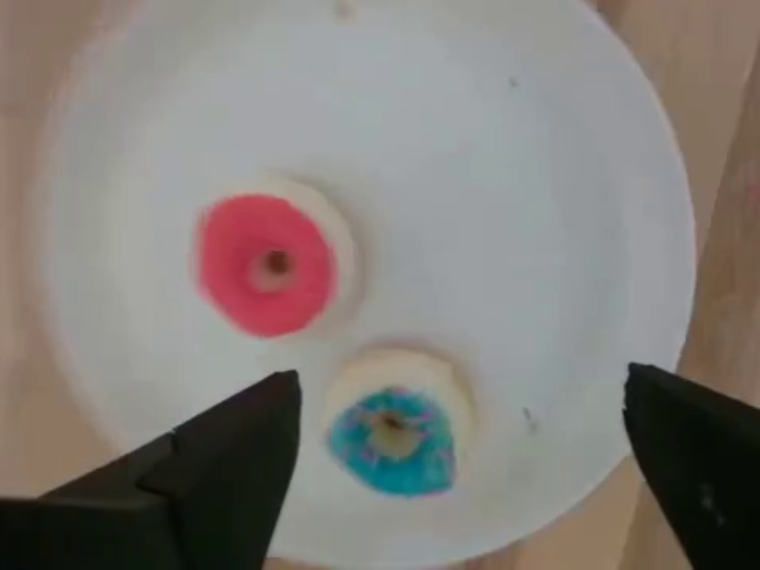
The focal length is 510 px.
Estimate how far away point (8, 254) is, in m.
0.186
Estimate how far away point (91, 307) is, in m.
0.171
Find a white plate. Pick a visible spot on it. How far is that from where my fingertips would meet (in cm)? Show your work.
Where the fingertips would meet: pixel (458, 380), depth ≈ 11.0 cm
White plate: pixel (596, 206), depth ≈ 15.4 cm
Ahead = object depth - fingertip depth = 15.4 - 11.0 = 4.4 cm
Right of the fingertips ≈ 4.5 cm
Down from the fingertips ≈ -4.4 cm
Straight-line distance = sqrt(ahead^2 + right^2 + down^2) = sqrt(4.4^2 + 4.5^2 + (-4.4)^2) = 7.7 cm
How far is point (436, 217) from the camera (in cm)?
16.2
